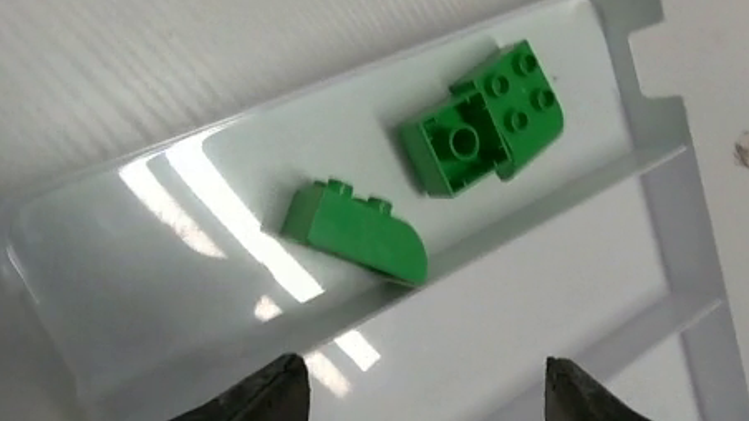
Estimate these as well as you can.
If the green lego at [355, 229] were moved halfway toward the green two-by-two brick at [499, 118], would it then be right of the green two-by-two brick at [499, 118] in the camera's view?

No

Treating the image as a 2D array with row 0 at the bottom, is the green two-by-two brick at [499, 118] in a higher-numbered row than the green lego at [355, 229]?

Yes

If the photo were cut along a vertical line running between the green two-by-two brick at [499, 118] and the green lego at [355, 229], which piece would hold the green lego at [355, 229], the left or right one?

Left

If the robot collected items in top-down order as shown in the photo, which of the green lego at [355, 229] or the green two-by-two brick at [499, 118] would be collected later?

The green lego

